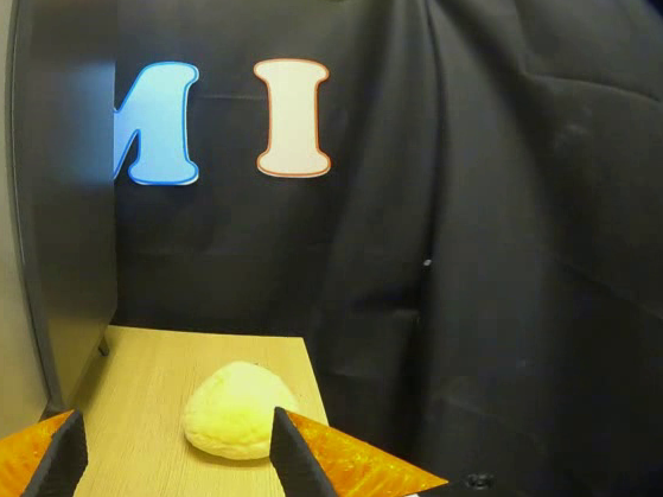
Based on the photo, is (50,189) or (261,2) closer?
(50,189)

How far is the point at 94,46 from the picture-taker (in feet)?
1.309

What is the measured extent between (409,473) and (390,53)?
0.983 meters

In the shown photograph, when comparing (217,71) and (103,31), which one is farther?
(217,71)

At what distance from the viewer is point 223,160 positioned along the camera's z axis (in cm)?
78.5

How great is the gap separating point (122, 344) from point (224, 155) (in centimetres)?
51.3

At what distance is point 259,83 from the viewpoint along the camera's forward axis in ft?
2.574

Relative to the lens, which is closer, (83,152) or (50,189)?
(50,189)

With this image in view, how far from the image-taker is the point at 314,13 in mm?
805

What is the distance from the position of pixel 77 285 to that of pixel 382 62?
2.886 feet

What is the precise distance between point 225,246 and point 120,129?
0.380 metres

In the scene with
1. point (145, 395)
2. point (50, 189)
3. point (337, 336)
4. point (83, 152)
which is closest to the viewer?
point (50, 189)

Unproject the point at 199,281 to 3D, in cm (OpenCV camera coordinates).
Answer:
(-29.6, 8.6, 81.8)

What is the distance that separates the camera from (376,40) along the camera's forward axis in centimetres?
85.6

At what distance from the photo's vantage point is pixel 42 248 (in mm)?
290

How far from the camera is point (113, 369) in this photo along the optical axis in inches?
22.59

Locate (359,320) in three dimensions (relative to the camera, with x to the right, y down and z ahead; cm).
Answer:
(7.9, 20.0, 94.2)

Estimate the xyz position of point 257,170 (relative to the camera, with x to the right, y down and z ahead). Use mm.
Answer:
(-155, -197, 816)

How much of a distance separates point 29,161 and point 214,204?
0.545 meters

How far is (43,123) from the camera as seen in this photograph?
0.273m

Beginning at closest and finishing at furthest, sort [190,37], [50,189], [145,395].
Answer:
[50,189], [145,395], [190,37]

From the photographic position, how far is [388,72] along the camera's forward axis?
0.853m

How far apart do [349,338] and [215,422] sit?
574mm
